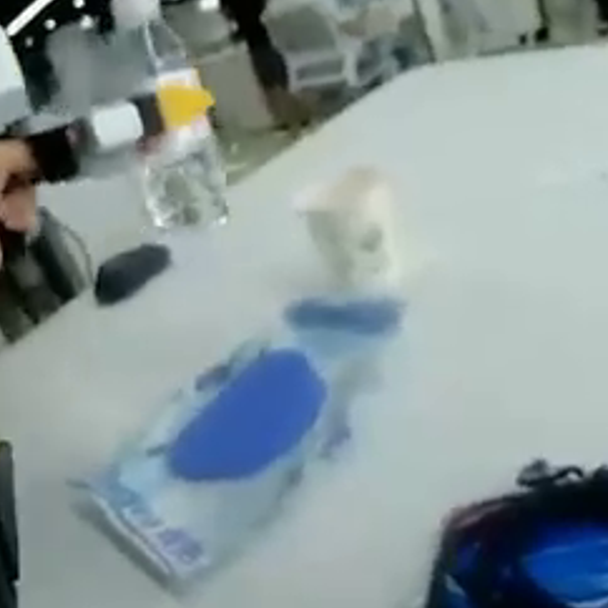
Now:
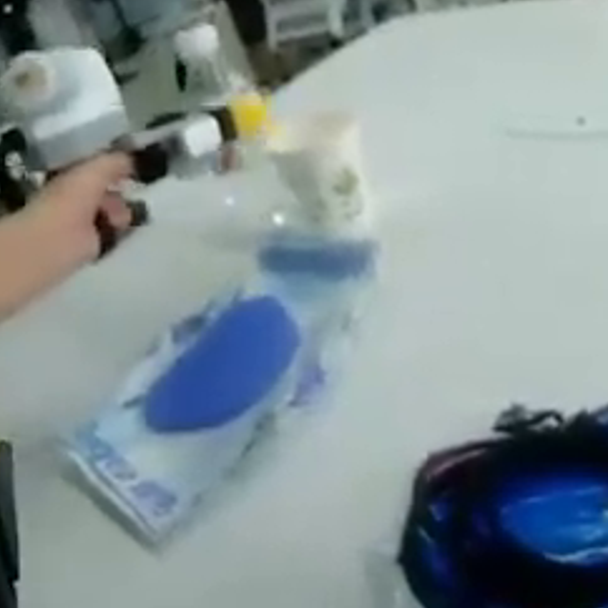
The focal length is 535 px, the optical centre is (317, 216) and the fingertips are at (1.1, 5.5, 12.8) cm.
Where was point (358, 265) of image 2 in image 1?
[384, 322]
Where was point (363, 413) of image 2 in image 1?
[388, 466]
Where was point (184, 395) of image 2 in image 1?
[209, 445]
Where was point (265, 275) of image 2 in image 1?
[291, 329]
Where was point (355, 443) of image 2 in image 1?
[381, 496]
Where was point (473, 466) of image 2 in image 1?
[499, 518]
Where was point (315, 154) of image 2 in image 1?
[342, 211]
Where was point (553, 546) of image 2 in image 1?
[575, 594]
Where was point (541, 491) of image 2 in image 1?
[563, 541]
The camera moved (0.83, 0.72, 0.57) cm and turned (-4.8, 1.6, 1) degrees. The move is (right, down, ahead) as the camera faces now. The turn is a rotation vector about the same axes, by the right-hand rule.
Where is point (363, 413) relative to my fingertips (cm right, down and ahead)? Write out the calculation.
Match in image 1: (388, 466)
Lens distortion: too large to triangulate
Estimated depth ≈ 25.1 cm
Right of the camera ≈ 2.2 cm
Down from the camera ≈ 9.7 cm
Offset = (right, down, depth) − fingertips = (2.2, 9.7, 25.1) − (1.1, 5.5, 12.8) = (1.1, 4.2, 12.3) cm
Between the fingers? no
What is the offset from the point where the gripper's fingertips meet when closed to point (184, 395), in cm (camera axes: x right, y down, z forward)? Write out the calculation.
Match in image 1: (209, 445)
Lens distortion: large, but it mostly cancels out here
With the camera's turn undone = (209, 445) rotated by (4.8, -1.6, -1) degrees = (201, 397)
Shift in x = 201 − 184 = 17 px
Pixels from centre = 201 − 317 = -116 px
Depth = (focal length × move right − pixels from centre × move ahead) ÷ shift = (535 × 0.83 − (-116) × 0.57) ÷ 17 = (444.05 − (-66.12)) ÷ 17 = 510.17 ÷ 17 = 30.0 cm
Right of the camera ≈ -8.0 cm
Down from the camera ≈ 10.7 cm
Offset = (right, down, depth) − fingertips = (-8.0, 10.7, 30.0) − (1.1, 5.5, 12.8) = (-9.1, 5.2, 17.2) cm
Between the fingers? no
